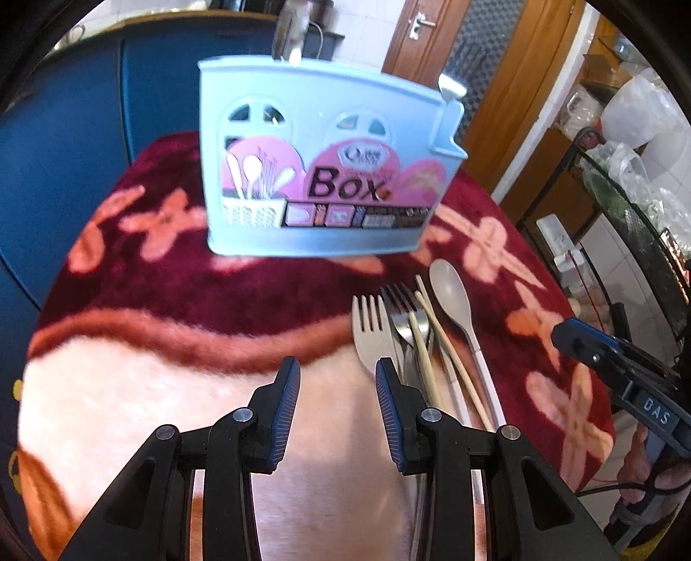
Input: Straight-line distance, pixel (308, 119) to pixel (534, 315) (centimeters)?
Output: 26.8 centimeters.
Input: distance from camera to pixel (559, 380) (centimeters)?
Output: 18.1 centimeters.
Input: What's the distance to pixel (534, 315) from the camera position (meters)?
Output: 0.223 meters.
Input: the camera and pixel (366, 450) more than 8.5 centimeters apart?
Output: Yes.
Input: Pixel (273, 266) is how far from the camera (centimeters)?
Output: 19.0 centimeters.
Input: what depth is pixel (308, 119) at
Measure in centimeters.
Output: 12.2 centimeters.
